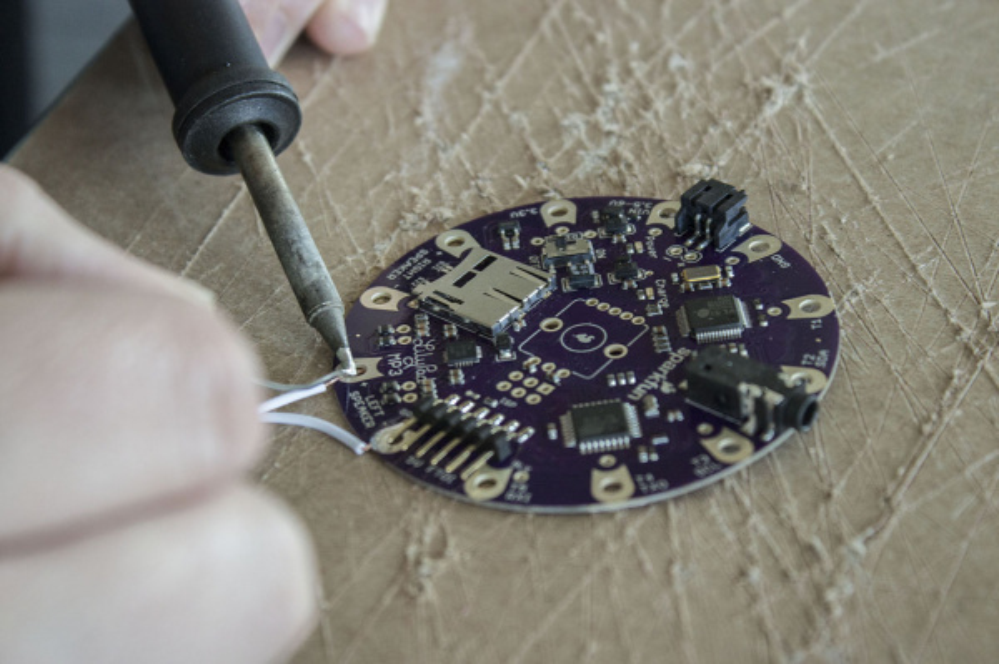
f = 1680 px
Q: Is it the spot at pixel (861,5) or the black connector seen at (748,393) that's farther from the camera?
A: spot at pixel (861,5)
Q: how far is the white wire seen at (318,426) from the black connector seen at (748,393) in real life
Give it in centimetres. Leave out the unit.
A: 5
Q: distance camera the metal shaft of soldering iron seen at (292,238)
Give it in centimetres. Leave out the unit.
A: 21
Q: Please report the distance between the lens and the white wire seen at (318,426). Give it in centimetres. Leave out the unit.
A: 20
Q: So how far away from us is the microcontroller chip seen at (600,426) in this picture? Give it in centimetres. Leave out the unit.
A: 19
Q: Estimate depth: the spot at pixel (387,235). Give it in centimetres. Leave out the unit.
A: 23
